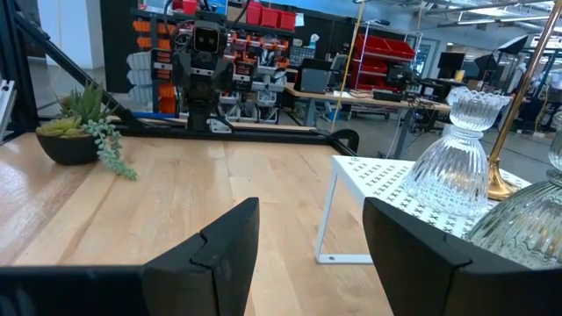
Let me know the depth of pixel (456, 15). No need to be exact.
Somewhere near 185 inches.
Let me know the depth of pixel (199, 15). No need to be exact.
Somewhere near 21 inches.
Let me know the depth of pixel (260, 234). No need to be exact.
Somewhere near 15 inches.
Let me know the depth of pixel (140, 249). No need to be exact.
Somewhere near 13 inches.
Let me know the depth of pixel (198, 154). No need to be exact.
Somewhere near 25 inches.
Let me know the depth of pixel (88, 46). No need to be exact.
Somewhere near 163 inches.
